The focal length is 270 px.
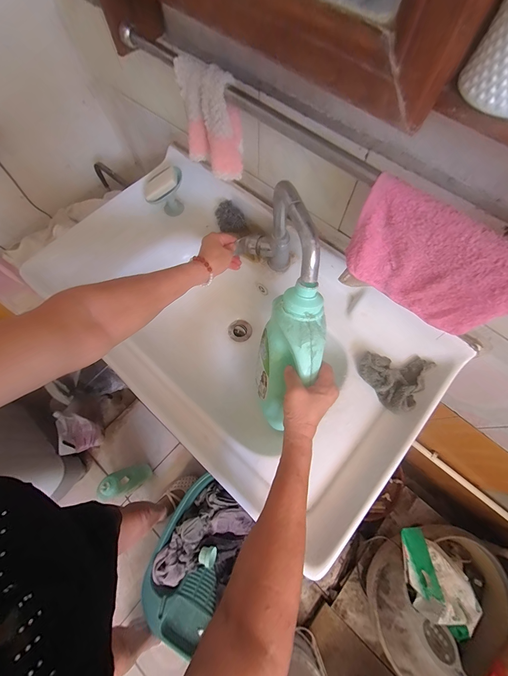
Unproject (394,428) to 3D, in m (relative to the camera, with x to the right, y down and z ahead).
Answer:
(0.238, 0.154, 0.462)

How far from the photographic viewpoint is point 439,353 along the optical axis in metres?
0.496

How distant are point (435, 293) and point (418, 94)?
0.740 ft

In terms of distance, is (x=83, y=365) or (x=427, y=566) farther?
(x=427, y=566)

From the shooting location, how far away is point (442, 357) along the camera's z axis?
1.629 feet

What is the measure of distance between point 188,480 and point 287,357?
1005 mm

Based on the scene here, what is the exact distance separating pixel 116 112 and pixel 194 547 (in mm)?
1434

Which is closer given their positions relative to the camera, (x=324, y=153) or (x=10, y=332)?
(x=10, y=332)

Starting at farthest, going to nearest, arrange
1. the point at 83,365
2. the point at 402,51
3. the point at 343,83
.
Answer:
the point at 83,365 → the point at 343,83 → the point at 402,51

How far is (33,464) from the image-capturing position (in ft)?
3.011

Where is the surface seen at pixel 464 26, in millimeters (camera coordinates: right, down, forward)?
(132, -196, 170)

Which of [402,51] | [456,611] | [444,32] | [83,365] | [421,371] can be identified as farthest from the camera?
[456,611]

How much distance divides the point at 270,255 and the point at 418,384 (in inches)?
14.74

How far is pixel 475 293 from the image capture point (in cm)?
31.6

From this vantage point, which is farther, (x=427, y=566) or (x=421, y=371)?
(x=427, y=566)

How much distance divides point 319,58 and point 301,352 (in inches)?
11.72

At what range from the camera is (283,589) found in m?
0.265

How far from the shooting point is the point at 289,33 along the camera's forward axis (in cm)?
24.0

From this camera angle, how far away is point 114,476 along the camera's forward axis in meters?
1.000

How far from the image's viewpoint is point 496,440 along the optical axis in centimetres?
65.0

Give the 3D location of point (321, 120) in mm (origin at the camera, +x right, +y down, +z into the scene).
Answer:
(99, -323, 402)

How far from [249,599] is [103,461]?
1219 millimetres

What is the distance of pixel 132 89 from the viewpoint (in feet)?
2.231
